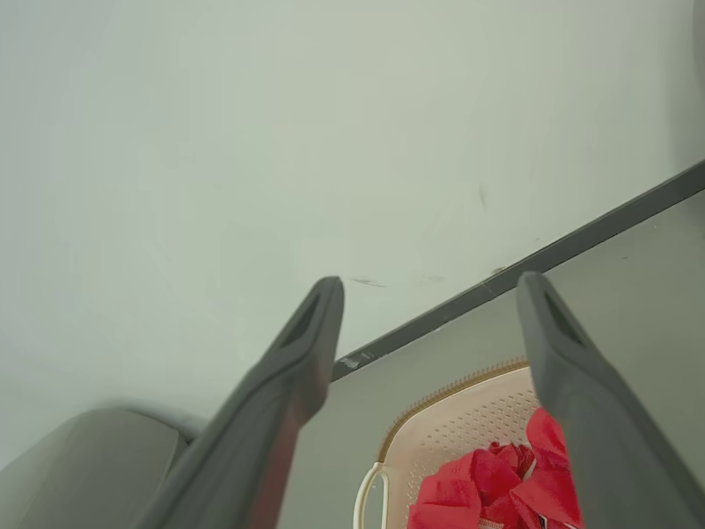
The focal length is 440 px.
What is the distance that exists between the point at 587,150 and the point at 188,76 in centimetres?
50.5

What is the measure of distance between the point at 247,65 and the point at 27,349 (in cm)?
87.0

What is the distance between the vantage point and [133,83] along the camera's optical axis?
0.560 meters

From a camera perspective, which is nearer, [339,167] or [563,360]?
[563,360]

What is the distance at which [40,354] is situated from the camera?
1031mm

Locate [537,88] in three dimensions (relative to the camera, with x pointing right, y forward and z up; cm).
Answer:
(21.9, 49.3, 20.8)

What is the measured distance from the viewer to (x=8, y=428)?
53.33 inches

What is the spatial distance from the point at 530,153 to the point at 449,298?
304mm

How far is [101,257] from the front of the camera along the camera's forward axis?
790mm

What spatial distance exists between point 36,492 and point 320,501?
556 mm

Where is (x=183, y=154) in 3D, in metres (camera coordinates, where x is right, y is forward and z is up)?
(-0.224, 0.624, 0.149)

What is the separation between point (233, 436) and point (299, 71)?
1.697 ft

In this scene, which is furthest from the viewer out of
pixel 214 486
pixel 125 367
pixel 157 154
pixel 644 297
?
pixel 125 367

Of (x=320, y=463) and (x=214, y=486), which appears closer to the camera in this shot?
(x=214, y=486)

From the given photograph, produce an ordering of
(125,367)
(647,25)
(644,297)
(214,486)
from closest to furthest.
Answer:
(214,486)
(647,25)
(644,297)
(125,367)

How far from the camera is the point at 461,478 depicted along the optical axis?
16.55 inches

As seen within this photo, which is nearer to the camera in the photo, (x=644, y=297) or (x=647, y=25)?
(x=647, y=25)

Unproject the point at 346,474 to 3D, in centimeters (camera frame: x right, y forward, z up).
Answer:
(-0.7, 78.8, -38.0)

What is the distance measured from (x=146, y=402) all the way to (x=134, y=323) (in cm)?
34.3

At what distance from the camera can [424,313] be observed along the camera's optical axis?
80.5 centimetres

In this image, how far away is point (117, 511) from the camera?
904 mm

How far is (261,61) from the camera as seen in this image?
51.9 cm

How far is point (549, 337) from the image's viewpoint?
0.269 feet
